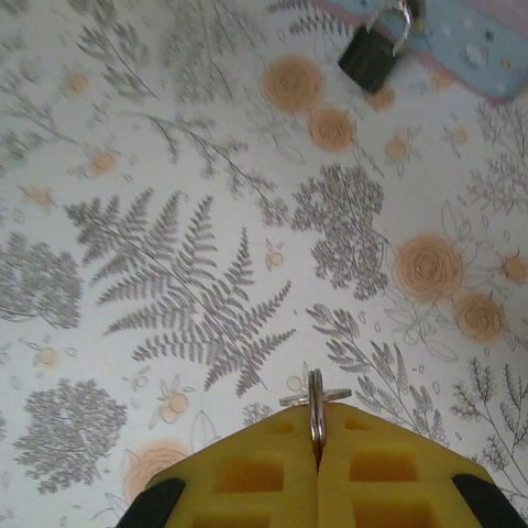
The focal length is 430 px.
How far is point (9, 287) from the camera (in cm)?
25.4
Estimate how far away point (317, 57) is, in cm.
28.4
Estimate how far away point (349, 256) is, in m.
0.260
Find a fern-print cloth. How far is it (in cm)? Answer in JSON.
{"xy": [196, 224], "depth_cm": 26.2}
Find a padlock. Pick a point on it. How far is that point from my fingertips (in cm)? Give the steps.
Where the fingertips would meet: at (316, 427), depth ≈ 9.3 cm
Padlock: at (370, 57), depth ≈ 26.0 cm
Forward = object depth − fingertip depth = 26.0 − 9.3 = 16.7 cm
Right of the fingertips ≈ 3.5 cm
Down from the fingertips ≈ -16.1 cm
Straight-line distance = √(forward² + right² + down²) = √(16.7² + 3.5² + (-16.1)²) = 23.5 cm
